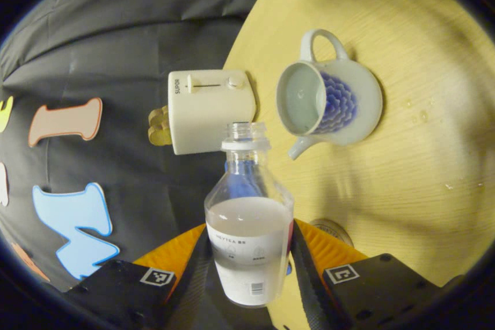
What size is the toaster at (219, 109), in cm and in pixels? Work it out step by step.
Physical span ≈ 16.5 cm
Opposite edges: (168, 113), (256, 107)
Span in the image = √((256 − 168)² + (113 − 107)²) = 88 px
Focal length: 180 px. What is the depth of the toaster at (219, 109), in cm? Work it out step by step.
Depth = focal length × physical span / span in the image = 180 × 16.5 / 88 = 33.8 cm
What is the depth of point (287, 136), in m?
0.305
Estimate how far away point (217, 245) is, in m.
0.103
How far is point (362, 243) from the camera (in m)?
0.163
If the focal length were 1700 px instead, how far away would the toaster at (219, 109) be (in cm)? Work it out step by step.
Depth = focal length × physical span / span in the image = 1700 × 16.5 / 88 = 318.8 cm
